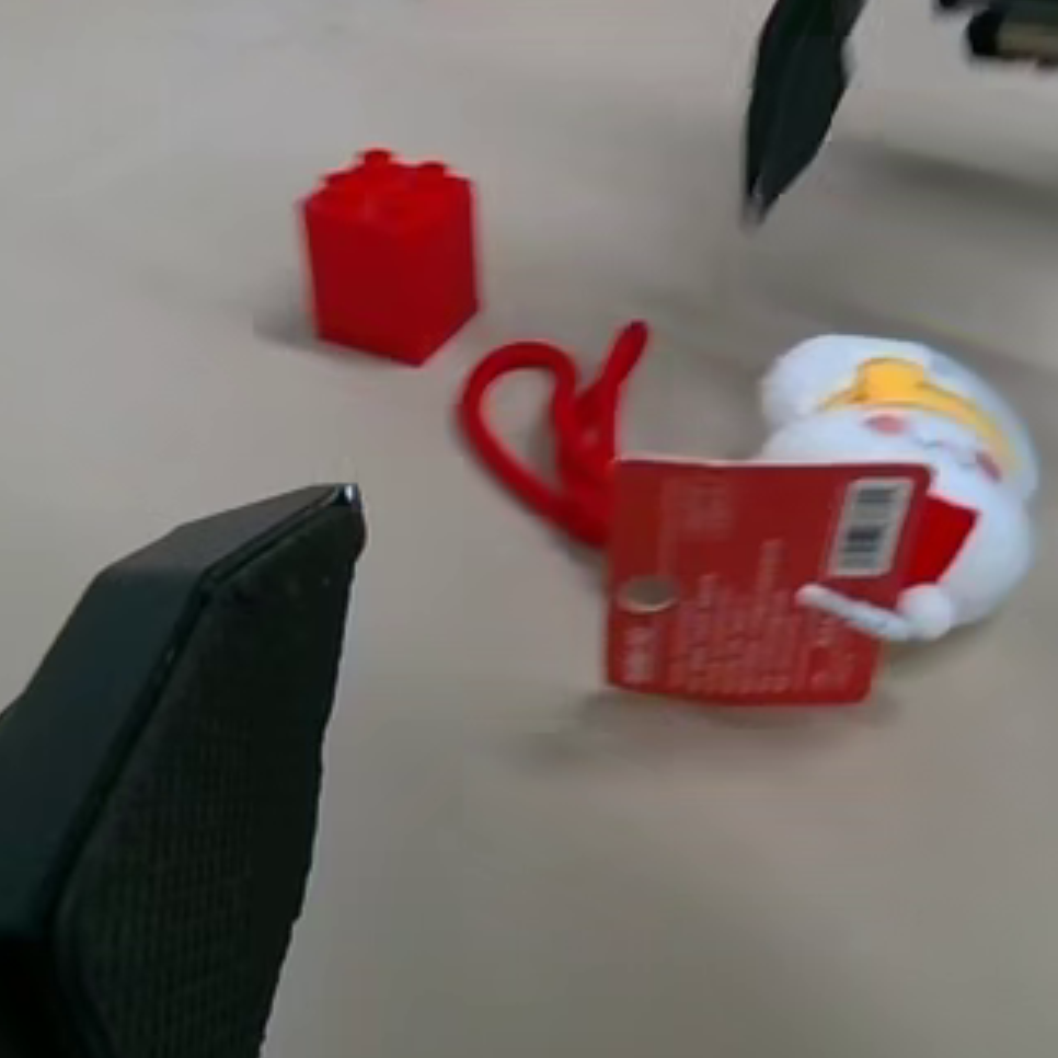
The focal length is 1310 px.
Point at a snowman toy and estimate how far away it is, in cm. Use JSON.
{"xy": [846, 399], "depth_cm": 25.0}
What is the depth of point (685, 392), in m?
0.31
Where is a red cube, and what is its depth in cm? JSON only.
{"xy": [392, 228], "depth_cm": 29.2}
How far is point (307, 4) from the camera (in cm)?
53.5
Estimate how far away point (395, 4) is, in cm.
53.7
